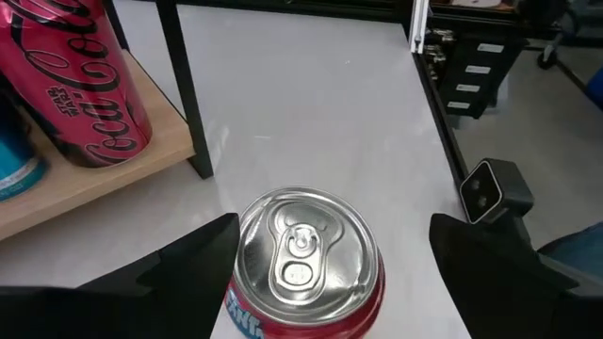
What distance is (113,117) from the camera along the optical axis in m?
0.203

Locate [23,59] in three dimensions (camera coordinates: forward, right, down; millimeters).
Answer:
(159, -148, -59)

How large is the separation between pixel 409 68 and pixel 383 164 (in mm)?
219

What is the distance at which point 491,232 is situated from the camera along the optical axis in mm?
244

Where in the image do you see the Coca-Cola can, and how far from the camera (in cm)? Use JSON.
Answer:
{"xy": [71, 79], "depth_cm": 17.3}

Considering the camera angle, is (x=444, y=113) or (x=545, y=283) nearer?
(x=545, y=283)

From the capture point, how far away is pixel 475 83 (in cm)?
62.9

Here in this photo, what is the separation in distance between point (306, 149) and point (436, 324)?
19.5cm

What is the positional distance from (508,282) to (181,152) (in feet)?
0.787

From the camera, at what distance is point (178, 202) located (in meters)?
0.267

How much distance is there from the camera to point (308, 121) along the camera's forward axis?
0.357m

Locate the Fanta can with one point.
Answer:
(303, 268)

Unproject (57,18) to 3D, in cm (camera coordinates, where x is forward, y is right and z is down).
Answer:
(15.4, -12.6, -7.9)

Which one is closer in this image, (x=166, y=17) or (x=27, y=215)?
(x=166, y=17)

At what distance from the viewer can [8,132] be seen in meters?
0.194

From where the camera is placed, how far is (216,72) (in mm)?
414

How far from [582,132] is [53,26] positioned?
250.4 cm

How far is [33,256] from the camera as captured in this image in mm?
225

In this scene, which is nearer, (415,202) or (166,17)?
(166,17)

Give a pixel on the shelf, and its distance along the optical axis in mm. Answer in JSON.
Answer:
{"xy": [105, 174], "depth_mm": 225}
